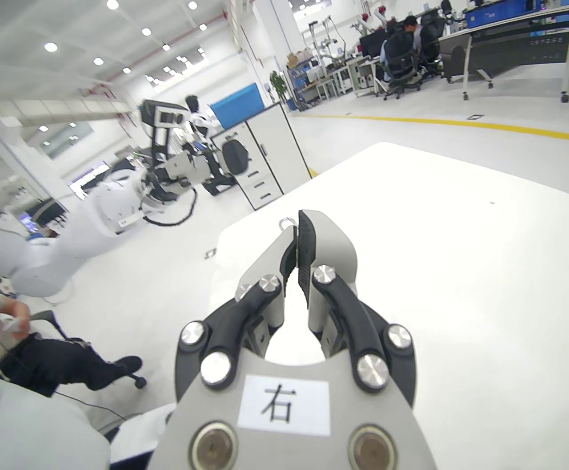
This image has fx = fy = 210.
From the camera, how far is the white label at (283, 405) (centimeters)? The camera is 5 cm from the white label at (283, 405).
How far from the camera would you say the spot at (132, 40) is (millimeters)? Around 4001 mm.
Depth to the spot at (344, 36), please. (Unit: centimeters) 474 cm.
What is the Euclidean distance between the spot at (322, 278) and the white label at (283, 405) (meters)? Around 0.04 m.
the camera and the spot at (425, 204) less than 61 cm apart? yes
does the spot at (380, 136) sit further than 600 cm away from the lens no
